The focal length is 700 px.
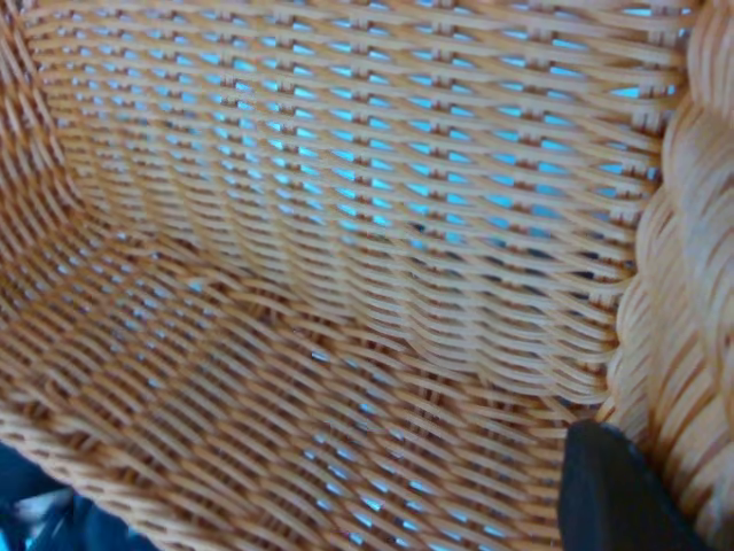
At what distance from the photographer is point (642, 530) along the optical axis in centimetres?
9.0

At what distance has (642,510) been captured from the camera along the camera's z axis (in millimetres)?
94

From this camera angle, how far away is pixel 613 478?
102mm

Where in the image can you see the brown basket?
[321, 253]

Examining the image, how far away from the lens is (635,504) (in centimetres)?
9.6

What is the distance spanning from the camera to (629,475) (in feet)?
0.34

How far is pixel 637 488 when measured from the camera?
100 millimetres

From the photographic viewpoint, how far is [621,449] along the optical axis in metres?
0.11
